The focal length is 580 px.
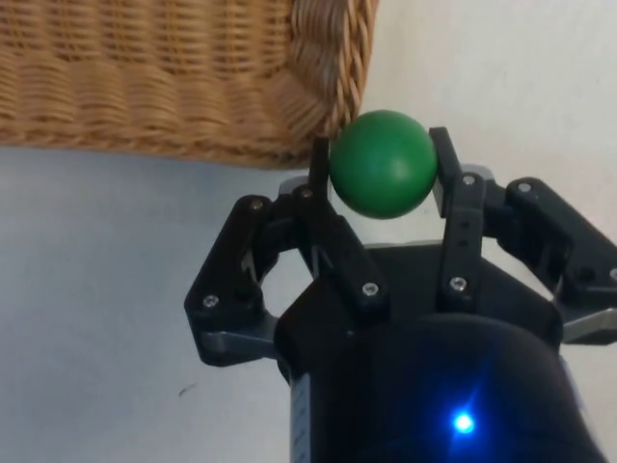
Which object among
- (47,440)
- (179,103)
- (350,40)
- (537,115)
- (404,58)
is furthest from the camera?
(47,440)

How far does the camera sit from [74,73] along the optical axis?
0.293 meters

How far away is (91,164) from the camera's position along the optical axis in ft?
1.129

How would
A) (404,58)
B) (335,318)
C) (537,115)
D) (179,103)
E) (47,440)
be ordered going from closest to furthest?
(335,318) < (179,103) < (404,58) < (537,115) < (47,440)

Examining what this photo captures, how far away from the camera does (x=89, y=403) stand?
17.23 inches

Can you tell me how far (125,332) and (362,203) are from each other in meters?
0.259

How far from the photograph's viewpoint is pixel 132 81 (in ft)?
0.966

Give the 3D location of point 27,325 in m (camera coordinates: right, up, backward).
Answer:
(-0.189, -0.056, -0.395)

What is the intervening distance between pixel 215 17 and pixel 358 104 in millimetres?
91

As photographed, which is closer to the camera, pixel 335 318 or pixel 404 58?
pixel 335 318

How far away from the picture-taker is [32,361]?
1.347 feet

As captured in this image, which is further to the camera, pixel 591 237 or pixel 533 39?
pixel 533 39

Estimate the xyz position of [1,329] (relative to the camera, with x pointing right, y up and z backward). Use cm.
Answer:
(-20.6, -5.8, -39.4)

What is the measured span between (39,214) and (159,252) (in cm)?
7.4

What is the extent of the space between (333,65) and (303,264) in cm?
16.0

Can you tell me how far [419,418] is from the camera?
10.3 cm

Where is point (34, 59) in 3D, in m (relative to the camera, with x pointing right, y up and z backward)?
(-0.138, 0.091, -0.295)

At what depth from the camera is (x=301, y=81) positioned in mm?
303

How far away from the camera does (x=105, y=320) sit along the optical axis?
0.401 meters

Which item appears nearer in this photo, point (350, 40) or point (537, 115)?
point (350, 40)

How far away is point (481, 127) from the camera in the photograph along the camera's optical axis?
0.364 m

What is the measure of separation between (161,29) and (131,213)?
116 mm

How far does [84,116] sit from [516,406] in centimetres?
23.6
